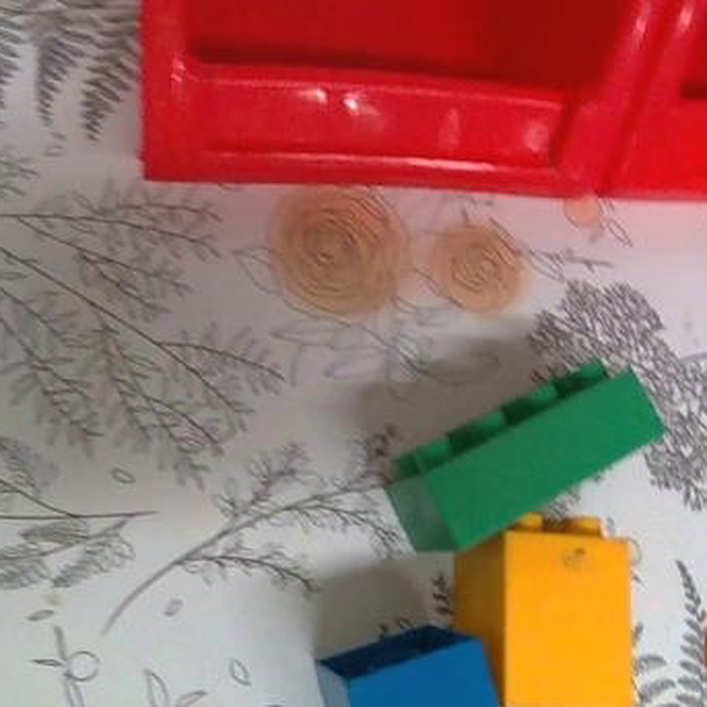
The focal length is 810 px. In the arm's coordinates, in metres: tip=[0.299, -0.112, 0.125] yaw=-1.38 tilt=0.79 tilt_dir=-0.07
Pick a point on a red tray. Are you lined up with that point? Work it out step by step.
Red tray: at (359, 124)
Going straight down, the gripper lands at: (225, 605)
Offset right in the image ≈ 0.025 m
Offset up in the image ≈ 0.111 m
Image right, in the arm's axes = (cos(yaw), sin(yaw)) = (cos(-1.38), sin(-1.38)) = (0.190, -0.982)
Image up, in the arm's axes = (-sin(yaw), cos(yaw)) = (0.982, 0.190)
Move = offset right × image right + offset up × image up = 0.025 × (0.190, -0.982) + 0.111 × (0.982, 0.190) = (0.114, -0.003) m
New position = tip + move = (0.299, -0.112) + (0.114, -0.003) = (0.413, -0.115) m
Length of the move = √(0.114² + (-0.003)²) = 0.114 m
Lined up (within 0.02 m)? 0.114 ≥ 0.02, so no
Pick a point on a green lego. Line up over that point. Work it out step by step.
Green lego: at (526, 454)
Going straight down, the gripper lands at: (225, 605)
Offset right in the image ≈ 0.066 m
Offset up in the image ≈ 0.034 m
Image right, in the arm's axes = (cos(yaw), sin(yaw)) = (cos(-1.38), sin(-1.38)) = (0.190, -0.982)
Image up, in the arm's axes = (-sin(yaw), cos(yaw)) = (0.982, 0.190)
Move = offset right × image right + offset up × image up = 0.066 × (0.190, -0.982) + 0.034 × (0.982, 0.190) = (0.046, -0.058) m
New position = tip + move = (0.299, -0.112) + (0.046, -0.058) = (0.345, -0.170) m
Length of the move = √(0.046² + (-0.058)²) = 0.074 m
Lined up before moving (within 0.02 m)? 0.074 ≥ 0.02, so no
